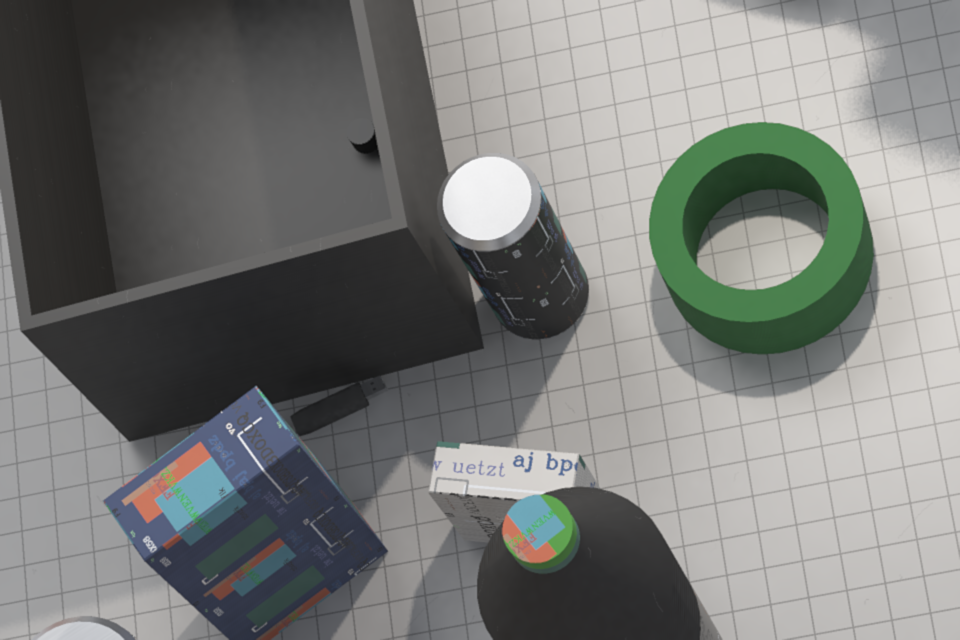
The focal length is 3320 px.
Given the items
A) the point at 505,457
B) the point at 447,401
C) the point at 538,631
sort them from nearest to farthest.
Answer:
1. the point at 538,631
2. the point at 505,457
3. the point at 447,401

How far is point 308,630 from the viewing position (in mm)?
1732

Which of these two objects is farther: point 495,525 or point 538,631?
point 495,525

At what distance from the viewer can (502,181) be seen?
64.96 inches

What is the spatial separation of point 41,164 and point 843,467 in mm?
446

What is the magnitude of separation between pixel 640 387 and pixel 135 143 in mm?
329

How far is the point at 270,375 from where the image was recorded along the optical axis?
1747 millimetres

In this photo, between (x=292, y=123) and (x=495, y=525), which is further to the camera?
(x=292, y=123)

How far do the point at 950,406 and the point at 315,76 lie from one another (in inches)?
15.95

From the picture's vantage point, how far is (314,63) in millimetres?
1848

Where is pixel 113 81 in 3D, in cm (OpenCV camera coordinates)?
(-20.7, -13.5, 187.3)

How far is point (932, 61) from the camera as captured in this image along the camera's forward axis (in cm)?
176.9

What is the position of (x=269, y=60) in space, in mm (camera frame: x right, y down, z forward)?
(-118, -145, 1855)

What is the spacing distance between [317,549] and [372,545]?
0.149 ft

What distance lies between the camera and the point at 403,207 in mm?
1617

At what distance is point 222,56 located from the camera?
1.86m

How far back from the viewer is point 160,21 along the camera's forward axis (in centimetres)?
188.0

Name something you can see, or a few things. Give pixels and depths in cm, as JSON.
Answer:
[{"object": "bottle", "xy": [585, 574], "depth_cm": 141.2}, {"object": "can", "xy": [513, 245], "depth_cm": 164.4}]
